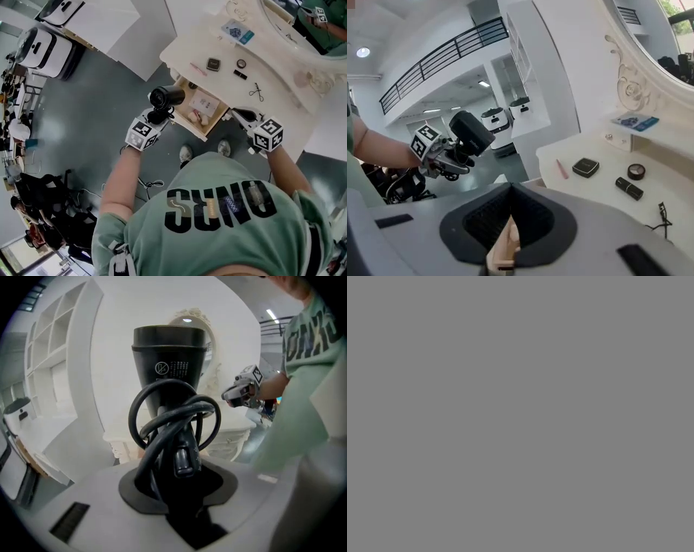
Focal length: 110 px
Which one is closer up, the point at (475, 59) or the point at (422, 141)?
the point at (422, 141)

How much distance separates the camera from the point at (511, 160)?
2.2m

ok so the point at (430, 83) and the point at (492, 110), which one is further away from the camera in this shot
the point at (430, 83)

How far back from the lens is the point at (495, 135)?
2.3m

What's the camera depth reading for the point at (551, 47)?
0.7m

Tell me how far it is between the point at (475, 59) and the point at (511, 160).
2.8m

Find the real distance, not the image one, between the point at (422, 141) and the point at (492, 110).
2.2m

